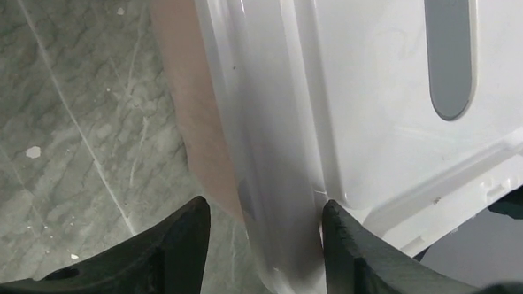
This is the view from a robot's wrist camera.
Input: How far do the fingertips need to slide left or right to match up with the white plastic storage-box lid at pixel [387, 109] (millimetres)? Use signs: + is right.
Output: 49
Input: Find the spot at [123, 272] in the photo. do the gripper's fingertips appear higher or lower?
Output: higher
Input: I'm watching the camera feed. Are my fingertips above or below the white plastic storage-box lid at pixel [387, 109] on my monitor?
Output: below
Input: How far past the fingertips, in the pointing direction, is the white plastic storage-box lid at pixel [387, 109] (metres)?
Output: 0.03
